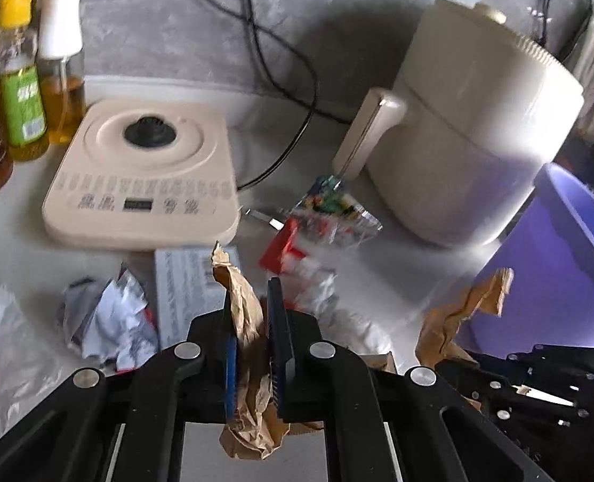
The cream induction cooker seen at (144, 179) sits 26.5 centimeters from the camera.
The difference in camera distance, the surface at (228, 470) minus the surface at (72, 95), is -10.7 centimeters.
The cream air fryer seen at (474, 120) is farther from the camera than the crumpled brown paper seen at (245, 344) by 16.8 centimeters.
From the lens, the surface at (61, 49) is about 22.3 centimeters away.
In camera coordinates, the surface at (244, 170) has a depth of 36.0 centimeters.
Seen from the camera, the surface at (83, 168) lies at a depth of 24.8 centimeters.
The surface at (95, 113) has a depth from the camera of 30.4 centimeters.
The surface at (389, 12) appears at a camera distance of 35.1 centimeters.
